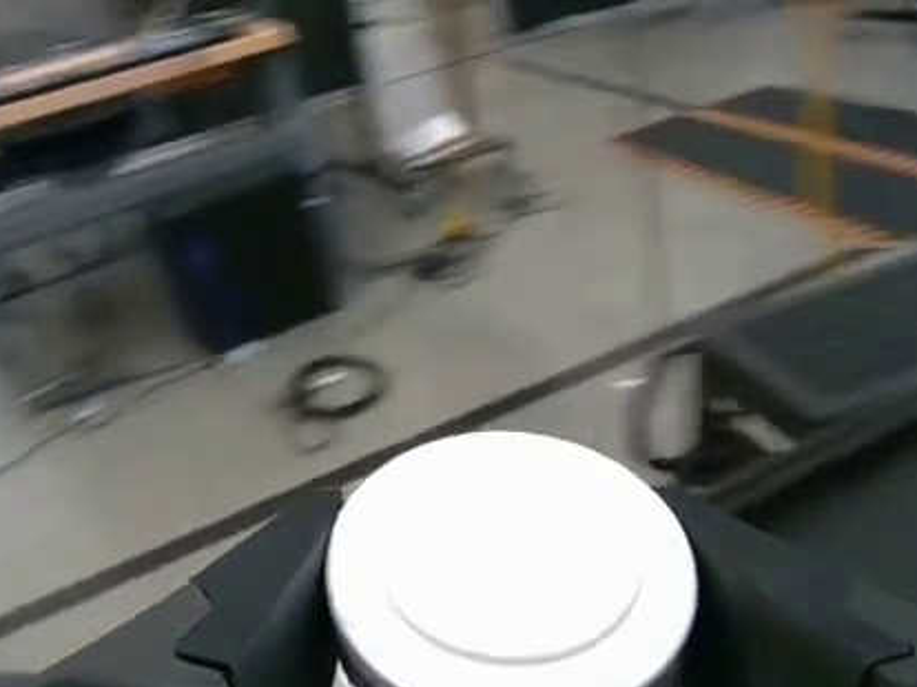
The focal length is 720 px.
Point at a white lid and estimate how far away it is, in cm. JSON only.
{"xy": [510, 568], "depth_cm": 8.7}
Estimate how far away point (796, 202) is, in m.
2.50
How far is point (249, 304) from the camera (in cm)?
240.8
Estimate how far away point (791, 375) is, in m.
0.90
